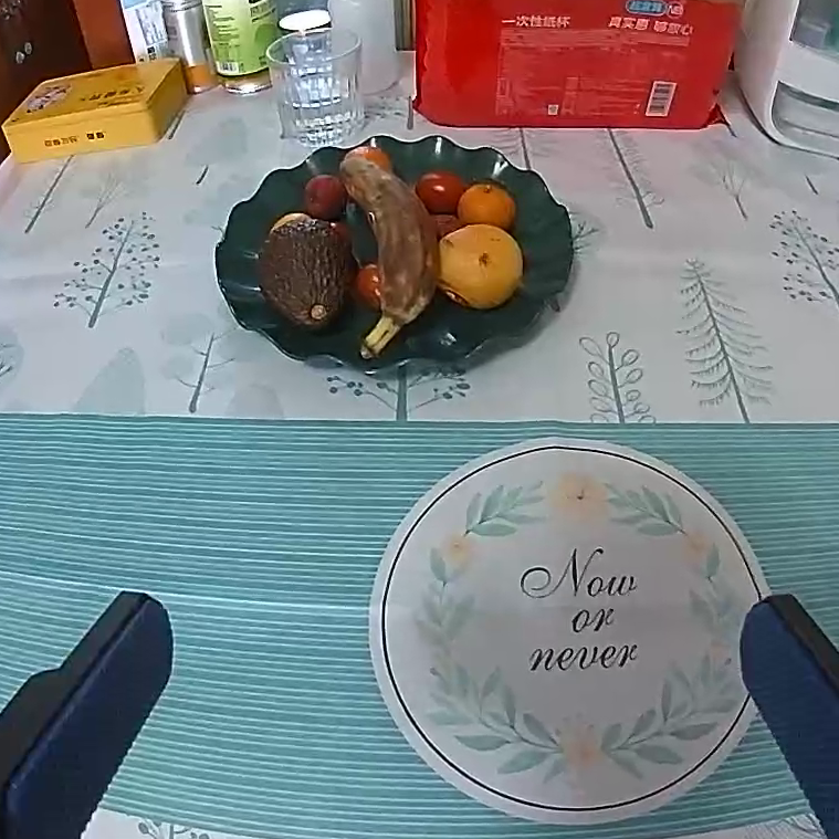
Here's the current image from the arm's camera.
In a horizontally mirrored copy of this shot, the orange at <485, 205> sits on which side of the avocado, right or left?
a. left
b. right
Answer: a. left
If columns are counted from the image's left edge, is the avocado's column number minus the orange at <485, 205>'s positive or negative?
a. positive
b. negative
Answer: b. negative
